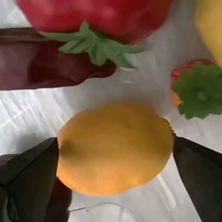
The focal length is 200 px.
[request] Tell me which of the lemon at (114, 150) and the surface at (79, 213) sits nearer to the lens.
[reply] lemon at (114, 150)
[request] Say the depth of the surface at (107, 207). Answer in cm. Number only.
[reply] 17.3
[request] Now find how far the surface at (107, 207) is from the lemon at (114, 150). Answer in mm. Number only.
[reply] 100
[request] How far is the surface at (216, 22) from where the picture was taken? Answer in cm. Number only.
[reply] 8.2
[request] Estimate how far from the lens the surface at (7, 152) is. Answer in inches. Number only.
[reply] 6.8
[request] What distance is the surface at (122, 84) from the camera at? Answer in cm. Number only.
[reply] 13.3
